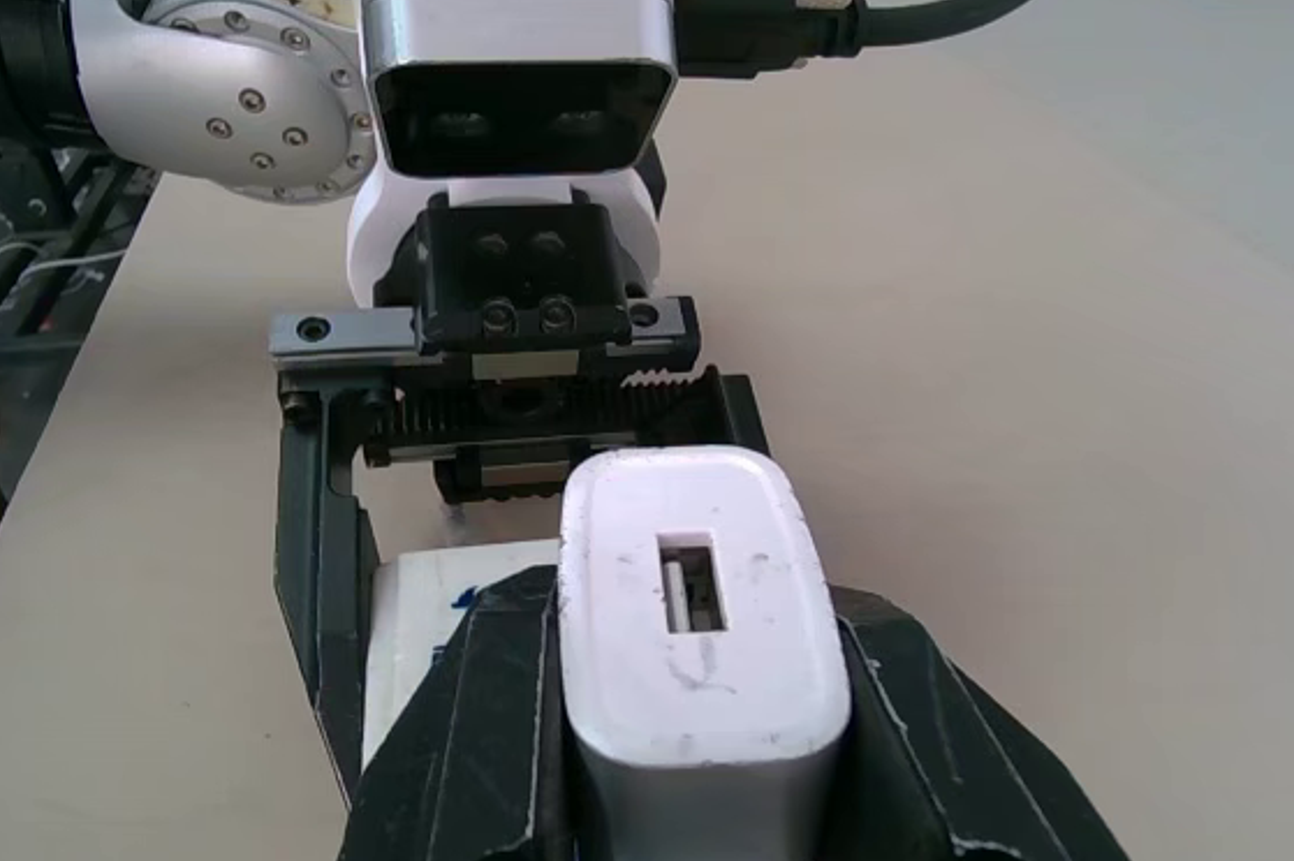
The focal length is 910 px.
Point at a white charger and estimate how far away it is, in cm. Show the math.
Location: (702, 663)
Endpoints: (575, 733), (848, 715)
Size in pixels = √((848 − 575)² + (733 − 715)²) = 274 px
True size ≈ 2.1 cm
Distance = focal length × true size ÷ size in pixels = 910 × 2.1 ÷ 274 = 7.0 cm
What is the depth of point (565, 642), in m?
0.07
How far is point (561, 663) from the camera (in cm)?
7.3
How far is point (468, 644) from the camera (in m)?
0.07
